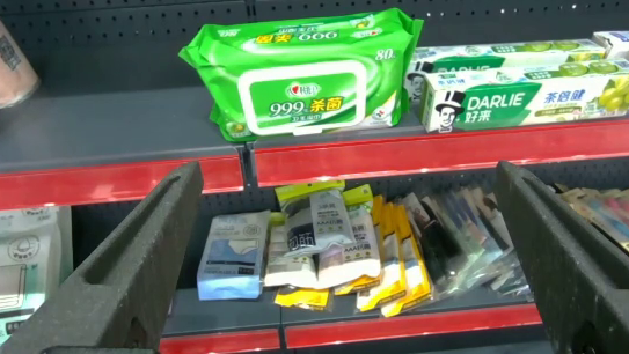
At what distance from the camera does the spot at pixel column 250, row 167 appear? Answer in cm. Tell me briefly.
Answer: Roughly 40.3 centimetres from the viewpoint.
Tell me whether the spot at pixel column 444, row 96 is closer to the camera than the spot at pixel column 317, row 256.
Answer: yes
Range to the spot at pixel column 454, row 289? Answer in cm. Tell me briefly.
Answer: Roughly 71.1 centimetres.
